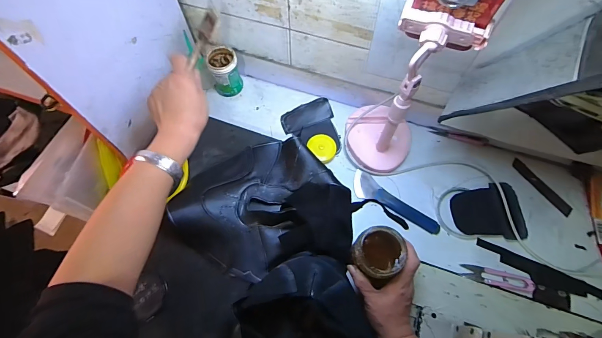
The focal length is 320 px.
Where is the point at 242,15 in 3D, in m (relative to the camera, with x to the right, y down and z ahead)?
(-0.096, -0.250, 0.531)

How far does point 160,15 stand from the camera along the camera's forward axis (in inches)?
20.11

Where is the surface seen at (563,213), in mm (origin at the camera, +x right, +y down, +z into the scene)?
(411, 69, 508)

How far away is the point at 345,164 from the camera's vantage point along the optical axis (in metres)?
0.555

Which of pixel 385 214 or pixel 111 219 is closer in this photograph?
pixel 111 219

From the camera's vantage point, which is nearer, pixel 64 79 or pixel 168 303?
pixel 64 79

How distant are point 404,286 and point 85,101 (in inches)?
18.65

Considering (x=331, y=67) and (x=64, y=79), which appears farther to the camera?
(x=331, y=67)

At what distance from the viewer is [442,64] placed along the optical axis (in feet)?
1.559

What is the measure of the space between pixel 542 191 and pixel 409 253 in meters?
0.282

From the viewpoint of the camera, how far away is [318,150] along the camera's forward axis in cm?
55.4

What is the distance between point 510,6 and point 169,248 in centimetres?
53.5

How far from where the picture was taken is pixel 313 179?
19.47 inches

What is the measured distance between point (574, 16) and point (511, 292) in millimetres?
360

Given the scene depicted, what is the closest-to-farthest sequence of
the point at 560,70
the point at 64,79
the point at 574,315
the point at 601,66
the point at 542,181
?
the point at 601,66, the point at 560,70, the point at 64,79, the point at 574,315, the point at 542,181

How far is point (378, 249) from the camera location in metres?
0.474

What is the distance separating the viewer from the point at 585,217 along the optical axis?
503 millimetres

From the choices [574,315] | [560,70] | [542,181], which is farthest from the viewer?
[542,181]

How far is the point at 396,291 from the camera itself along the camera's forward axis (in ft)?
1.353

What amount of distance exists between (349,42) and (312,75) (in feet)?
0.360

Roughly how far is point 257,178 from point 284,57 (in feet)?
0.758

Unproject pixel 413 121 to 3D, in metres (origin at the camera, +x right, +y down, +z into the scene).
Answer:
(0.203, -0.086, 0.585)

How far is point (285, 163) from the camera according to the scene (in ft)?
1.683
